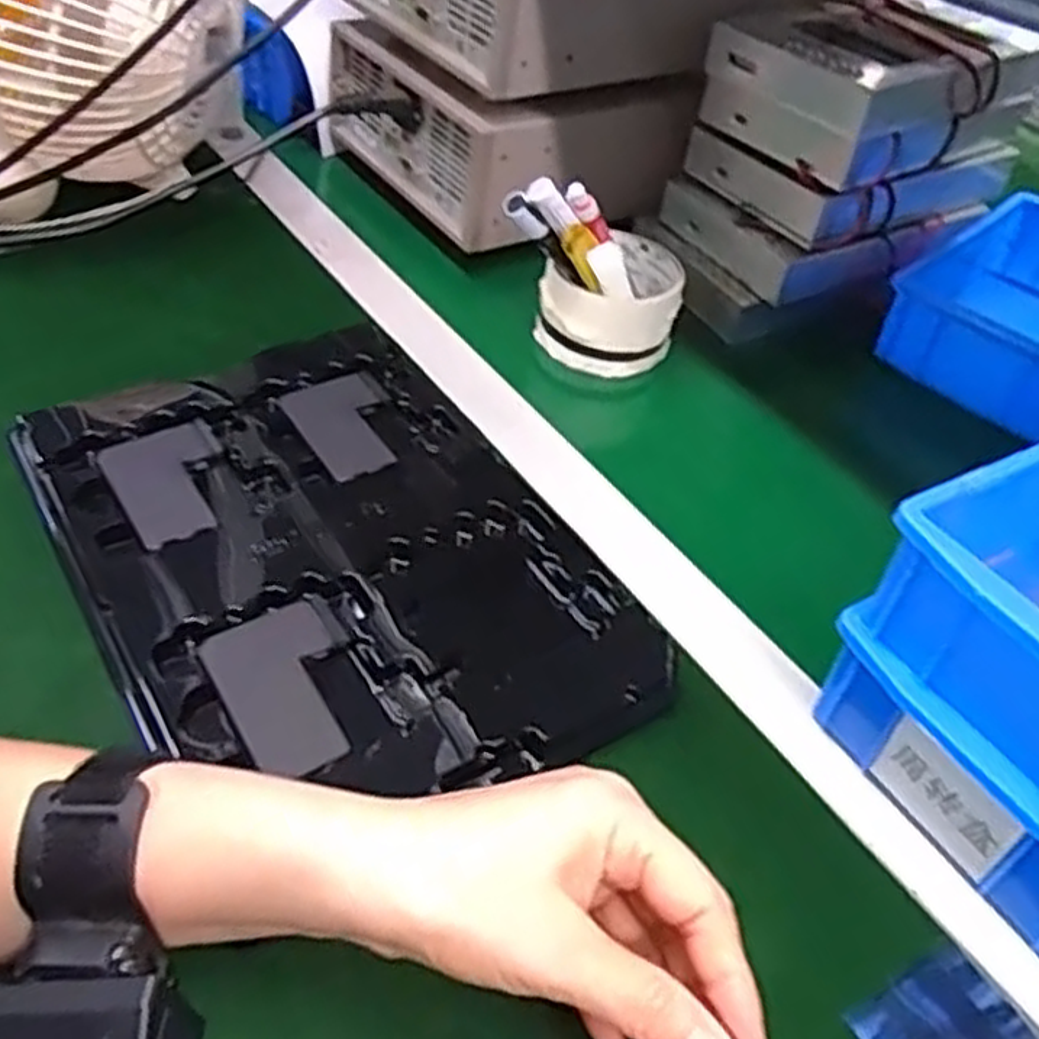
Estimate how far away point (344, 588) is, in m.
0.458
